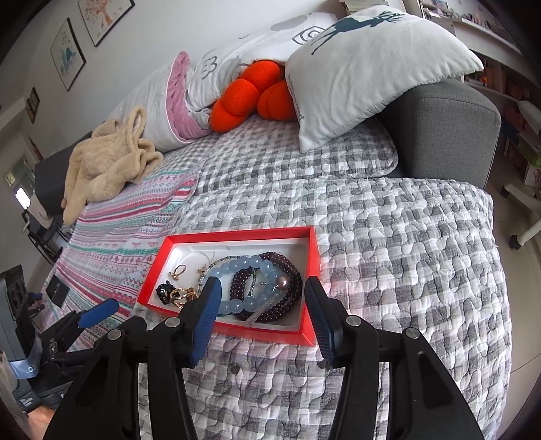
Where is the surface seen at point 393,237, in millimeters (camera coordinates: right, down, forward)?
(142, 10, 198)

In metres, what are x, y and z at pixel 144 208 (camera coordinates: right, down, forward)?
(-0.374, -0.064, 0.567)

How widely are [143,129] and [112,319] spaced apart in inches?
30.93

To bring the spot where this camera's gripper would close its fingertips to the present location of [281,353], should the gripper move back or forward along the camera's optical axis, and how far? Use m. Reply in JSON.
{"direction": "forward", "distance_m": 0.036}

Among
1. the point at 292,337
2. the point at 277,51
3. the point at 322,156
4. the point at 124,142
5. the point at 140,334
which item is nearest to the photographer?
the point at 140,334

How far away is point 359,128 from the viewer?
1.282 ft

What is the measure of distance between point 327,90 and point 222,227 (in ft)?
0.94

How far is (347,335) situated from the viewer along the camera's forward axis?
0.07 metres

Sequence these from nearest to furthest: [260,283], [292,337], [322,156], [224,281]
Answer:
[292,337] → [260,283] → [224,281] → [322,156]

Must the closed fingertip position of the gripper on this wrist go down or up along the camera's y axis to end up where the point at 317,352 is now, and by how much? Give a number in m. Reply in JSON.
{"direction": "down", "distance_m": 0.072}

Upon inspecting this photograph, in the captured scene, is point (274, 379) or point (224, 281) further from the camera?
point (224, 281)

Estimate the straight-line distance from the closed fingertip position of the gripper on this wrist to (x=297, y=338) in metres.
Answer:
0.05

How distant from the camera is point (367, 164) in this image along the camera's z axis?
1.035ft

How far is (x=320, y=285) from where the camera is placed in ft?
0.34

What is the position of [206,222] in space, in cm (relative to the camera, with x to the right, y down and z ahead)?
(-9.3, -1.0, 32.5)

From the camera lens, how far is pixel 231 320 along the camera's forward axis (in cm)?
15.8

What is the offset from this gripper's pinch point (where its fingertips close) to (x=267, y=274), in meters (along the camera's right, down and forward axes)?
(0.001, 0.003, 0.050)

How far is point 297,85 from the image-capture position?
341mm

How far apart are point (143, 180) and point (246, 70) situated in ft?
1.80

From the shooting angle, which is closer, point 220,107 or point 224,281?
point 224,281

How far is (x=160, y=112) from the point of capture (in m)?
0.69

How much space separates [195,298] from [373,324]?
0.17 metres

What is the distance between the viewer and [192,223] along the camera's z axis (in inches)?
13.36

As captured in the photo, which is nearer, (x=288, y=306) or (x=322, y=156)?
(x=288, y=306)

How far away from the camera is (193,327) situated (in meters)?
0.07

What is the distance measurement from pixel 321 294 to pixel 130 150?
2.878 ft

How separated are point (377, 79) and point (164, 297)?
0.41 m
